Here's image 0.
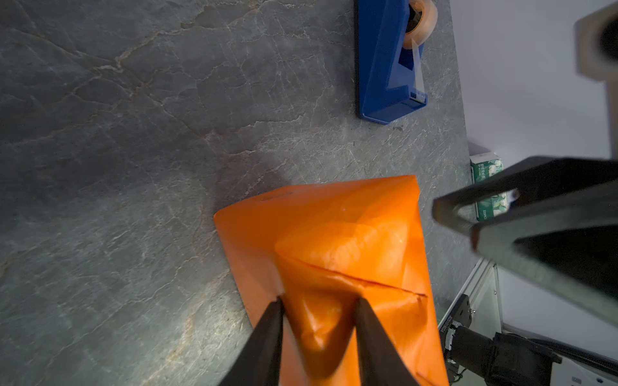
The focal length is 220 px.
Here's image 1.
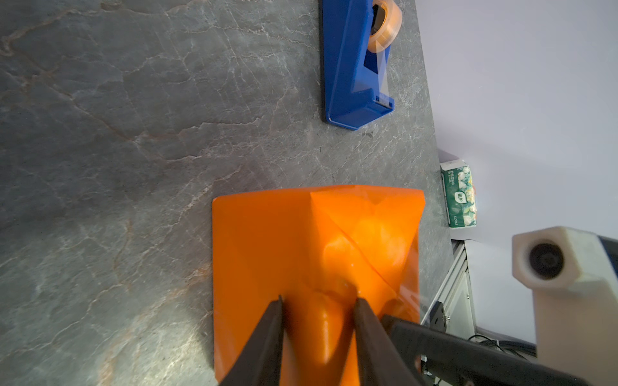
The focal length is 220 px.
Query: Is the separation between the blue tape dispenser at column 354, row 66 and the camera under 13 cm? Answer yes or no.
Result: no
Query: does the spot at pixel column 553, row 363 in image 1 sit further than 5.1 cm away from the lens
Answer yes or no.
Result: yes
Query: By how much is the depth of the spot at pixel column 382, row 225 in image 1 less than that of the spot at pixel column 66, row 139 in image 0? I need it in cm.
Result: 3.3 cm
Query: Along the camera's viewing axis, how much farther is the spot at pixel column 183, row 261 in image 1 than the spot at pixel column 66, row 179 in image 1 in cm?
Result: approx. 3.7 cm
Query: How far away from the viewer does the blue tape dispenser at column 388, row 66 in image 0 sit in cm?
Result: approx. 24.4 cm
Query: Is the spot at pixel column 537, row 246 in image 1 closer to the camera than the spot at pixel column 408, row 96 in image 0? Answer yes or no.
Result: yes
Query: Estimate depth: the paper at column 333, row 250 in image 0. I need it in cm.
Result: approx. 8.4 cm
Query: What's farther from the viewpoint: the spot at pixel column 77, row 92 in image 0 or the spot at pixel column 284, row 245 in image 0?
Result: the spot at pixel column 77, row 92 in image 0
